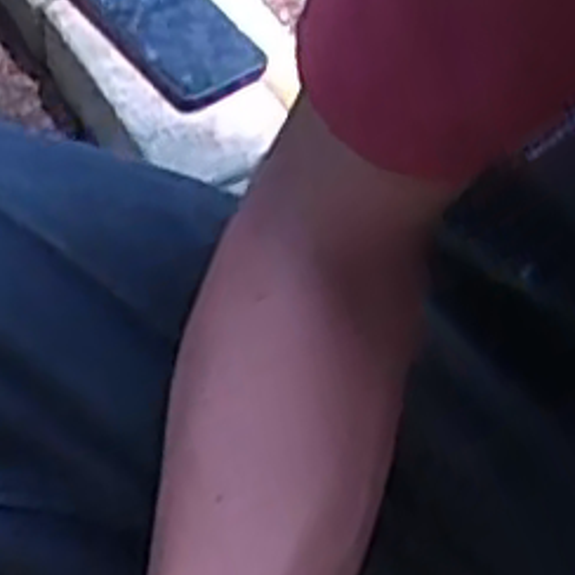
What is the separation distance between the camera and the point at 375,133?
0.347m

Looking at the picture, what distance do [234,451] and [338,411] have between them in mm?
34

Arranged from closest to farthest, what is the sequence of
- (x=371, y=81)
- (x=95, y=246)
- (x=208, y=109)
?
(x=371, y=81), (x=95, y=246), (x=208, y=109)

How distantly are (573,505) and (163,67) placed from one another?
0.532 meters

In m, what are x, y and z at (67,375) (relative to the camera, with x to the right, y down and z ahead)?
(-0.071, 0.028, 0.428)

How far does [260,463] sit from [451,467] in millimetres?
142

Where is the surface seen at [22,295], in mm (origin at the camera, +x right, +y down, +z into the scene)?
(-83, 3, 415)

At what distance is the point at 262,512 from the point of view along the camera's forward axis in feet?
1.270

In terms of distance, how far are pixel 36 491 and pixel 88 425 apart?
2.7cm

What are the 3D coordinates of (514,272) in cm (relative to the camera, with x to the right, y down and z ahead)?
(8.3, -0.6, 50.2)

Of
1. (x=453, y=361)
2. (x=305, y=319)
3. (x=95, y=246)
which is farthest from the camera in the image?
(x=453, y=361)

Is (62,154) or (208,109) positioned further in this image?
(208,109)

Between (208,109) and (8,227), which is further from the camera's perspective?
(208,109)

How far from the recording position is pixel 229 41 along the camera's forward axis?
952mm

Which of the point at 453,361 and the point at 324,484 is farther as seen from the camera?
the point at 453,361

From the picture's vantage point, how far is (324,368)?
0.396 metres

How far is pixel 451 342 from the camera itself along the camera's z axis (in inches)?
20.36

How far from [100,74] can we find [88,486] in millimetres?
550

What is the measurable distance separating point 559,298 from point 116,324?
0.553ft

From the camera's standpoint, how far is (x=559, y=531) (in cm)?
50.1

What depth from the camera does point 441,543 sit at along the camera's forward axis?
19.96 inches

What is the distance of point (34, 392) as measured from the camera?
42.4 centimetres

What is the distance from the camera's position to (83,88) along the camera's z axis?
3.134ft
